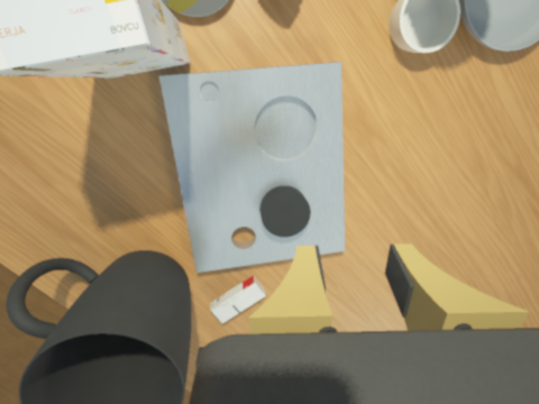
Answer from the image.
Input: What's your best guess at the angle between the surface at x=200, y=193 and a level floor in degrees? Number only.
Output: 0
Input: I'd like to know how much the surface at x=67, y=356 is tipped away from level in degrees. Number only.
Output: 87
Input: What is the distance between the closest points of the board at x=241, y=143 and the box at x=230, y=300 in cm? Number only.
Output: 2
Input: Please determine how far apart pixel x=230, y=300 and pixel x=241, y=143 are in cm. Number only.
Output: 15
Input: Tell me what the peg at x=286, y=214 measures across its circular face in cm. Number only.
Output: 4
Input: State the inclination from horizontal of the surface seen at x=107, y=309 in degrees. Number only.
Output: 89
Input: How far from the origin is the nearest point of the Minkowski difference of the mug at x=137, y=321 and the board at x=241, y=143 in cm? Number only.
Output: 1
